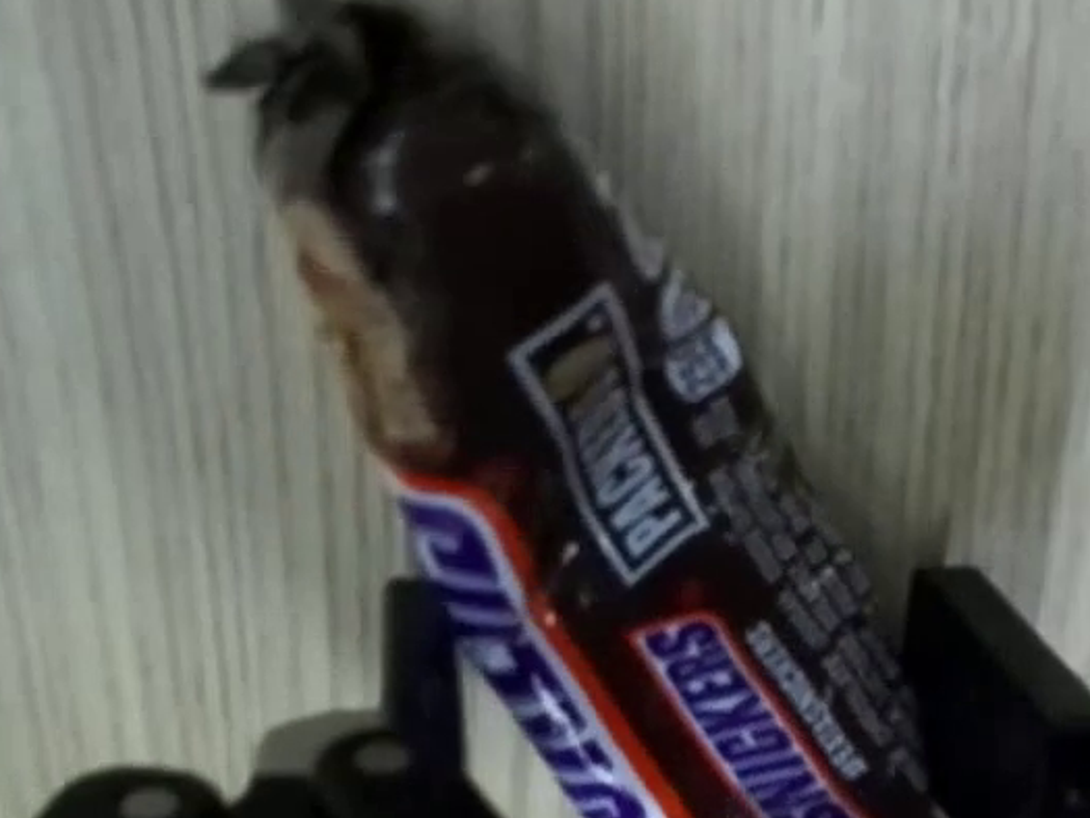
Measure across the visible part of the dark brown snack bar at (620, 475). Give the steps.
Physical size ≈ 3.5 cm
Edge pixels: (432, 578), (761, 400)
Size in pixels = √((761 − 432)² + (578 − 400)²) = 374 px
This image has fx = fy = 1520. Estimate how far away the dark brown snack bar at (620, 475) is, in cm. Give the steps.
Distance from the camera = focal length × physical size / size in pixels = 1520 × 3.5 / 374 = 14.2 cm
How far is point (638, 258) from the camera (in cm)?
13.4
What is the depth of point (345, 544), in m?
0.170
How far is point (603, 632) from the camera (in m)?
0.142
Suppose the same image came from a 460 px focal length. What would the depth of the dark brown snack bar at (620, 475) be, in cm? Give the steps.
Distance from the camera = focal length × physical size / size in pixels = 460 × 3.5 / 374 = 4.3 cm
